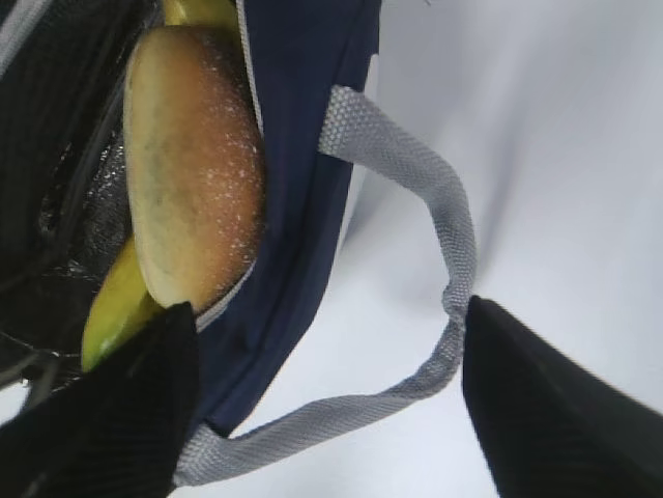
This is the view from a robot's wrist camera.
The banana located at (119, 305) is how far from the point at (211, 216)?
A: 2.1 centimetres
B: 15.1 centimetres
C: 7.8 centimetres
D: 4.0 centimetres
C
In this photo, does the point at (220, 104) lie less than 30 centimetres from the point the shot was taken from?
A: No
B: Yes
B
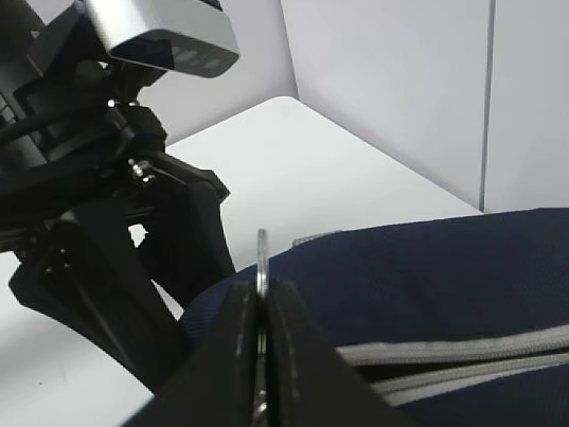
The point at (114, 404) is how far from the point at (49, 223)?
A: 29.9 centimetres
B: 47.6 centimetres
A
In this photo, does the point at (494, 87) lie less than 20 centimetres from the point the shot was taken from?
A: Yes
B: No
B
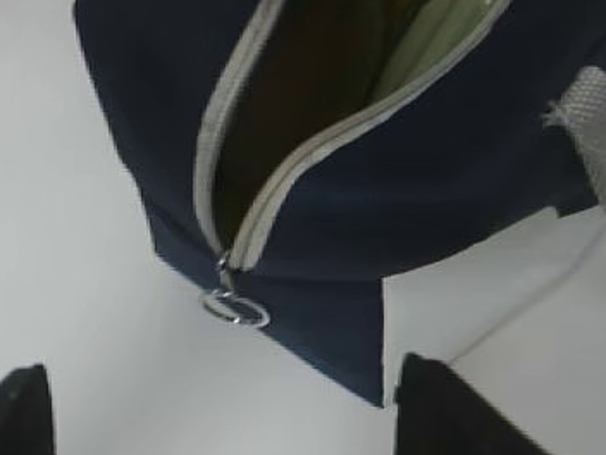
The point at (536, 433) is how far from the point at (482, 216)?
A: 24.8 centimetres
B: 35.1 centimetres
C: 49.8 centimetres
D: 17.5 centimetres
D
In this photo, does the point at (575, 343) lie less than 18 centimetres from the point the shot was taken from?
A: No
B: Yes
A
